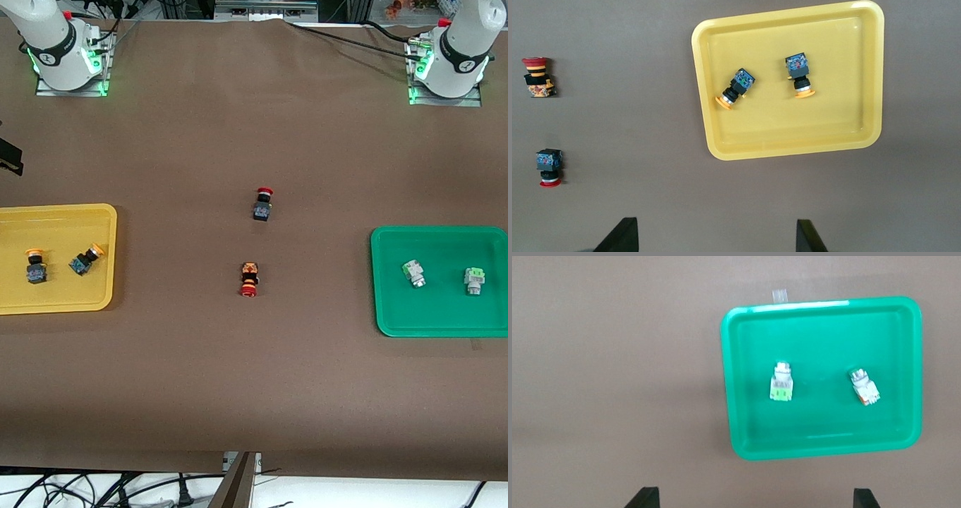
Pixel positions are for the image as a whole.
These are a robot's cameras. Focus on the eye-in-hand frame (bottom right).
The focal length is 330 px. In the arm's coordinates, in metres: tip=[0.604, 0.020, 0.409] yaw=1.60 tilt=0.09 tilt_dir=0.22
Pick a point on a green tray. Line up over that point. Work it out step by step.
Green tray: at (823, 306)
Going straight down, the gripper lands at: (768, 365)
Error right in the image: about 0.092 m
Error up in the image: about 0.100 m
Image right, in the arm's axes = (cos(yaw), sin(yaw)) = (cos(1.60), sin(1.60)) = (-0.029, 1.000)
Image up, in the arm's axes = (-sin(yaw), cos(yaw)) = (-1.000, -0.029)
Move = error right * image right + error up * image up = 0.092 * (-0.029, 1.000) + 0.100 * (-1.000, -0.029) = (-0.103, 0.089) m
New position = tip + move = (0.604, 0.020) + (-0.103, 0.089) = (0.501, 0.109) m
Distance to move = sqrt((-0.103)^2 + 0.089^2) = 0.136 m
Lined up before moving (within 0.02 m)? 0.136 >= 0.02, so no
